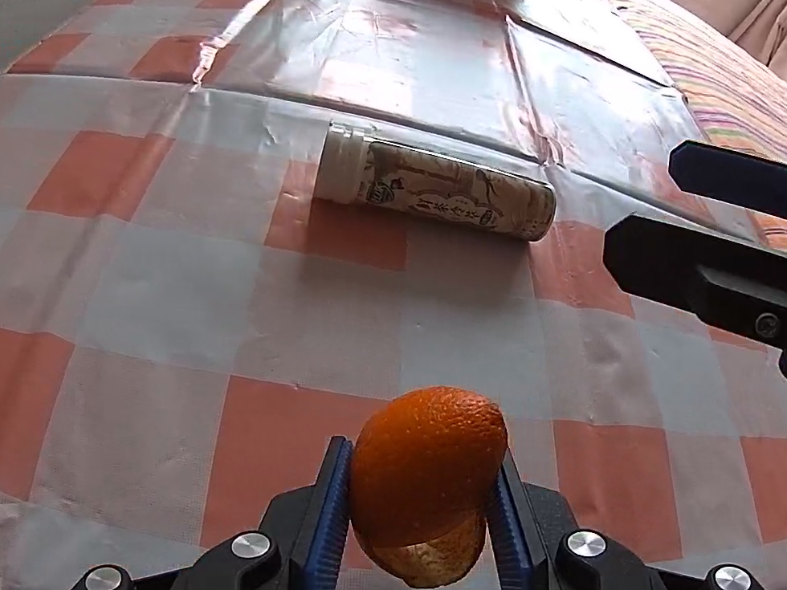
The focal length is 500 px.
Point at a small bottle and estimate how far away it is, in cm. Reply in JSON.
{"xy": [360, 169], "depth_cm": 18.4}
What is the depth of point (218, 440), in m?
0.138
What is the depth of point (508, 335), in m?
0.191
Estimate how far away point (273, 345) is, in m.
0.160
